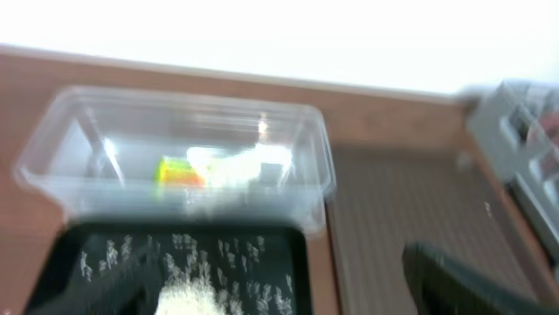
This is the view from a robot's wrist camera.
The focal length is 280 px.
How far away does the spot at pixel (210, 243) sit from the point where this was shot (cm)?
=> The depth is 35.4 cm.
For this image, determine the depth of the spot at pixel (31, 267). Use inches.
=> Roughly 12.1 in.
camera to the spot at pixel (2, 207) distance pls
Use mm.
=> About 339 mm from the camera.
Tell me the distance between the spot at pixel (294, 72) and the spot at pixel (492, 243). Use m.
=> ~0.451 m
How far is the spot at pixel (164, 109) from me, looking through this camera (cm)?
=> That's 38.1 cm.
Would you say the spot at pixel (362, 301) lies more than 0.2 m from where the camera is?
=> Yes.
